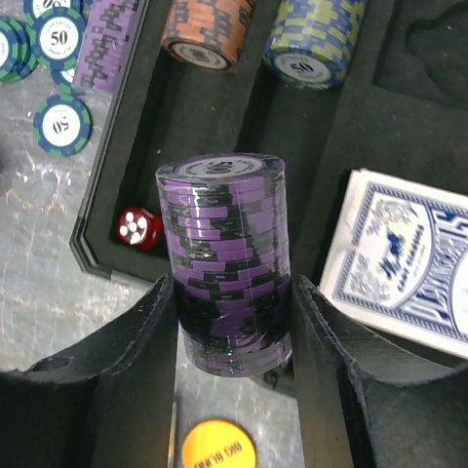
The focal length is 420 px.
What is the depth value of the yellow button (cm)? Tell me briefly.
=> Roughly 26.6 centimetres.
Not the length, the width: how wide is the red die (cm)? Tell me briefly.
=> I'd say 2.2 centimetres.
